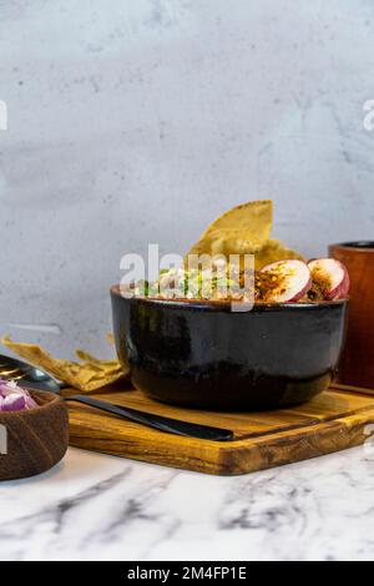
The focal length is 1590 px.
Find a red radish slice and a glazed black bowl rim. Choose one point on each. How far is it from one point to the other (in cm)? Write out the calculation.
Red radish slice: at (287, 281), depth ≈ 96.2 cm
Glazed black bowl rim: at (226, 306), depth ≈ 91.9 cm
Gap in the image plane ≈ 4.1 cm
Depth gap = 96.2 - 91.9 = 4.3 cm
Total distance = √(gap in the image plane² + depth gap²) = √(4.1² + 4.3²) = 5.9 cm
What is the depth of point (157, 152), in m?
1.132
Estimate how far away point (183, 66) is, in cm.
113.0
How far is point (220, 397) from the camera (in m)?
0.933
